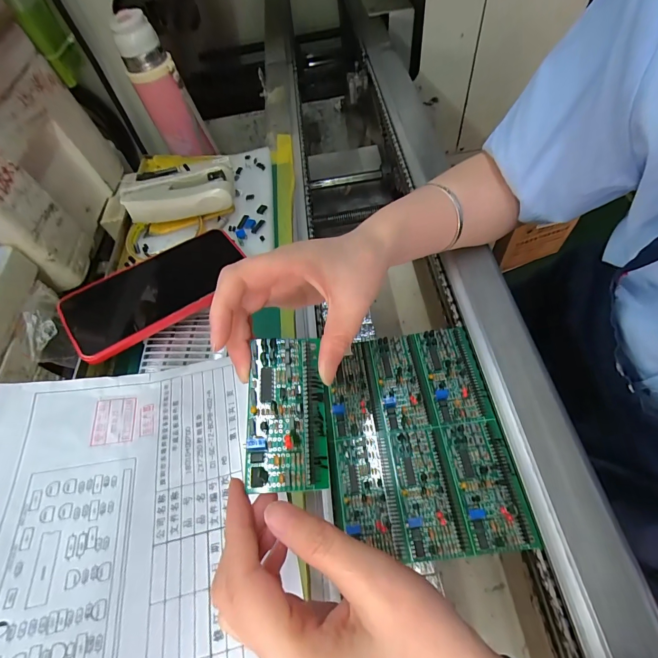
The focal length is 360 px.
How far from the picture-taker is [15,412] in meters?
0.262

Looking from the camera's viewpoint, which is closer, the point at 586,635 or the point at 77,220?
the point at 586,635

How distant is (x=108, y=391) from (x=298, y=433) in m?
0.191

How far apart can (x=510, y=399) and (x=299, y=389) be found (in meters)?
0.164

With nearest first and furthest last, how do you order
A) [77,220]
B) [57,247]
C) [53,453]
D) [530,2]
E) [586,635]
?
1. [586,635]
2. [53,453]
3. [57,247]
4. [77,220]
5. [530,2]

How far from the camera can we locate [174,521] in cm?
23.8

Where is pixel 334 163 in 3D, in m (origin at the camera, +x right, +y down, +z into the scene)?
(0.010, -0.298, 0.640)

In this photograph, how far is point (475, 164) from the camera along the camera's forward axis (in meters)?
0.320

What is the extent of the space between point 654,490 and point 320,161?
2.064ft

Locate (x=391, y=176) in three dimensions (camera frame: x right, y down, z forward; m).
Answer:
(0.095, -0.232, 0.540)

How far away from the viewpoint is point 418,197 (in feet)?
0.937

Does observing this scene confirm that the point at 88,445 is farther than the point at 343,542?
Yes

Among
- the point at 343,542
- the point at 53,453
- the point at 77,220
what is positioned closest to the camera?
the point at 343,542

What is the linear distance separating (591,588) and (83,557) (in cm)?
30.5

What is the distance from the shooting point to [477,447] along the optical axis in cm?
26.0

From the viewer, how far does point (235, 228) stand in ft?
1.263

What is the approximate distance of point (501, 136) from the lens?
0.292 m

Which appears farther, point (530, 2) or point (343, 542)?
point (530, 2)

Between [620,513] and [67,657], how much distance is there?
44.6 cm

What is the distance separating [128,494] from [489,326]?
11.93 inches

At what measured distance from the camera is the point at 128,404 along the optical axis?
285mm

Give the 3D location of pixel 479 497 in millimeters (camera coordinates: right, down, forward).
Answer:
(103, 115, 243)

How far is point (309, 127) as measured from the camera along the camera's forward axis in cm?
62.3
